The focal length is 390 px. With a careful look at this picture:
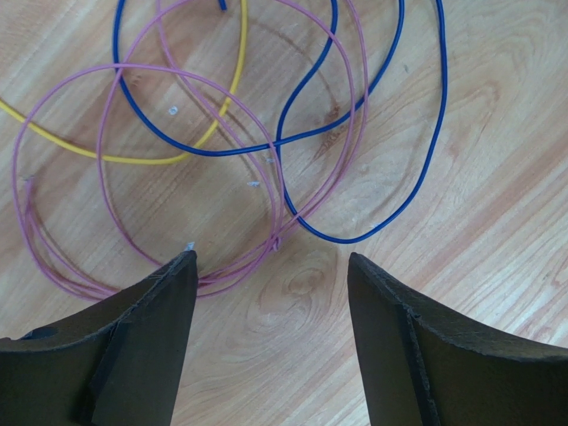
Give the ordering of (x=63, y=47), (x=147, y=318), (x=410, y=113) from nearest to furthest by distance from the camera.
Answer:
(x=147, y=318) → (x=63, y=47) → (x=410, y=113)

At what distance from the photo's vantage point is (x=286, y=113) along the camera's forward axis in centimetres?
14.7

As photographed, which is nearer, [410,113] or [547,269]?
[410,113]

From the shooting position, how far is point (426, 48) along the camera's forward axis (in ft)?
0.49

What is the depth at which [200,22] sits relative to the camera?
5.34 inches

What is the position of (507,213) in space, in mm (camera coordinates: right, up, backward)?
(98, 0, -171)

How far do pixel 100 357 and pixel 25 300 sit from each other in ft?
0.35

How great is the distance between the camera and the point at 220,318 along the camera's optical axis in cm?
16.0

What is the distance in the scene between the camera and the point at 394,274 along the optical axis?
16.8 centimetres

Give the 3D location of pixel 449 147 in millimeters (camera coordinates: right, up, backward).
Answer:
(68, 27, -160)

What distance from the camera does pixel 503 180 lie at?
0.548 feet

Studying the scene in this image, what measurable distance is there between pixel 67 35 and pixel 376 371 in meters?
0.15

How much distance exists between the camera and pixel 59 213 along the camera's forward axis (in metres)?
0.14

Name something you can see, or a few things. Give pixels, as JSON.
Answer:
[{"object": "yellow cable", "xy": [95, 152]}, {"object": "blue cable", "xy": [420, 180]}]

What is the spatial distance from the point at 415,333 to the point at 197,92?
0.11m

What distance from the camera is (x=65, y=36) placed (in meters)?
0.13

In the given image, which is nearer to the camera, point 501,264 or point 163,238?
point 163,238

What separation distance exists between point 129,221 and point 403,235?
0.368 feet
